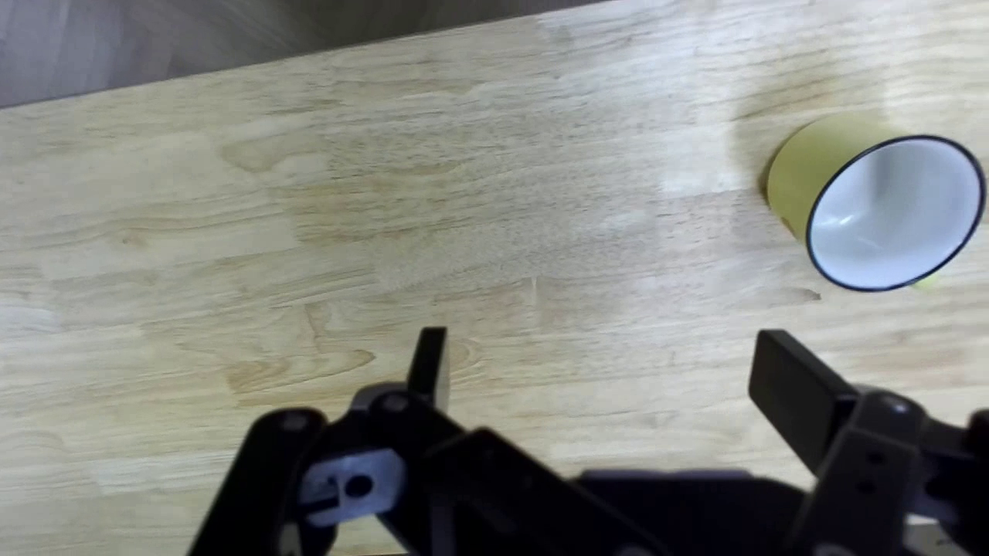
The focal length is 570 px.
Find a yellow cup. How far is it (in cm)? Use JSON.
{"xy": [874, 188], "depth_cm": 39.6}
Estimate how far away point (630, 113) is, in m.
0.393
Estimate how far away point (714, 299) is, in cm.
45.8
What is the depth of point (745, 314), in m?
0.463
